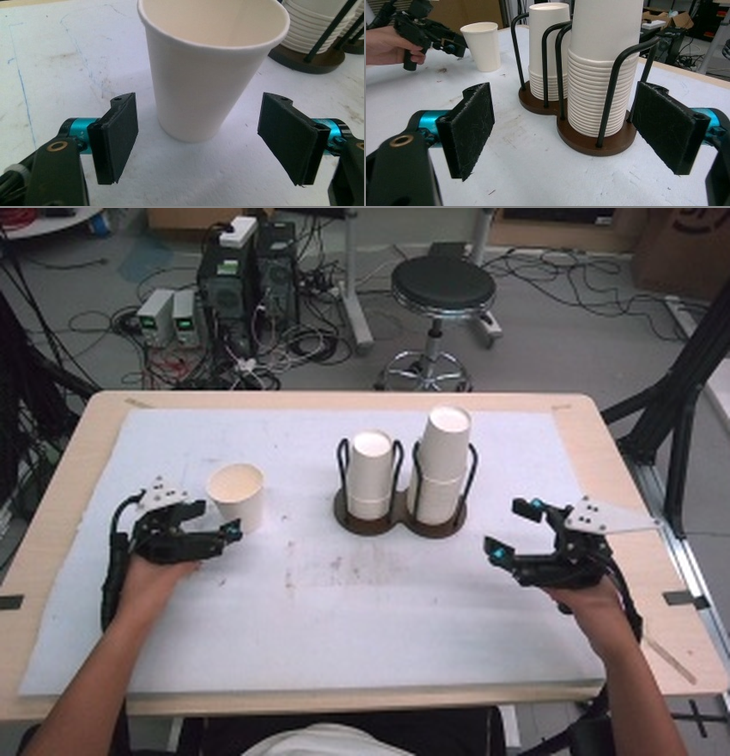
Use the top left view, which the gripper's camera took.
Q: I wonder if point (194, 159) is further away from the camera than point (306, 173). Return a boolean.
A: true
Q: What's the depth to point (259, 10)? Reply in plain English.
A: The z-distance from the camera to point (259, 10) is 10.6 cm.
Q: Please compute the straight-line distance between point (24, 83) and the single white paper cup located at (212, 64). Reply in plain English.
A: A straight line from point (24, 83) to the single white paper cup located at (212, 64) would be 17.2 cm long.
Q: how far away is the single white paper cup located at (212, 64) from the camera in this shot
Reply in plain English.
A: The range from the camera to the single white paper cup located at (212, 64) is 7.9 cm.
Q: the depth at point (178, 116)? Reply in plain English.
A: From the lens, point (178, 116) is about 12.0 cm away.
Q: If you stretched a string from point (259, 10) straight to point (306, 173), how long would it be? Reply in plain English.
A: Measured in 3D, the distance from point (259, 10) to point (306, 173) is 8.8 cm.
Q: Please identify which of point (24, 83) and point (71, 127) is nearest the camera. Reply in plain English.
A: In the depth comparison of point (24, 83) and point (71, 127), the closer one is point (71, 127).
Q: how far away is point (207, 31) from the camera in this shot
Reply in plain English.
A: The depth of point (207, 31) is 12.8 cm.
